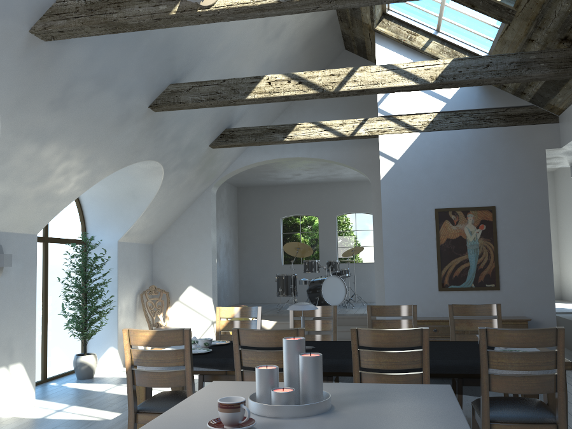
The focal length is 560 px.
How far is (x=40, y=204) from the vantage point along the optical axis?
5869 mm

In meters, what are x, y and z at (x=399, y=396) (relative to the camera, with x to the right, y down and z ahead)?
(0.43, 0.69, 2.14)

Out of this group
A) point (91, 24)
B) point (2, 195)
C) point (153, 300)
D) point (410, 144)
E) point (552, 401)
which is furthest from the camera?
point (153, 300)

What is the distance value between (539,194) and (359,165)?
107 inches

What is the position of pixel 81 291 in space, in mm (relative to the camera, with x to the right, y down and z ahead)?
(-2674, 1012, 7371)

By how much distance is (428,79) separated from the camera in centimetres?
543

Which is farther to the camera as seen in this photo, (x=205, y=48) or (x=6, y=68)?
(x=205, y=48)

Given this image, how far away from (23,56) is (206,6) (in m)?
1.47

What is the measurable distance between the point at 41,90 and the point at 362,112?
5.31 metres

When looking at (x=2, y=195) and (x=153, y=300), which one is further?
(x=153, y=300)

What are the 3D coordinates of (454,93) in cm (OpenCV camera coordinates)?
(218, -156, 730)

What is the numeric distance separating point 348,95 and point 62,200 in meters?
3.26

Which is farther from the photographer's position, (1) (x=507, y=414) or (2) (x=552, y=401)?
(2) (x=552, y=401)

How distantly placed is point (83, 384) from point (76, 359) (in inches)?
17.9

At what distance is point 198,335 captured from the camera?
898 cm

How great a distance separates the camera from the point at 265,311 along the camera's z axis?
11.3 m

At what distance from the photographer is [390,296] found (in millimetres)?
7231

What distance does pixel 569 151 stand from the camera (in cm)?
719

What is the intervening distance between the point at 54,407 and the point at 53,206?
2.10m

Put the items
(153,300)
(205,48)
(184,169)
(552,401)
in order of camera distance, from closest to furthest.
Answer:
(552,401)
(205,48)
(184,169)
(153,300)

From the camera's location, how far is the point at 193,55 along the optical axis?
19.2 ft

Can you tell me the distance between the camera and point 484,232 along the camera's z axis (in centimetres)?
708

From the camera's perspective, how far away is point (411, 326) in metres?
5.23
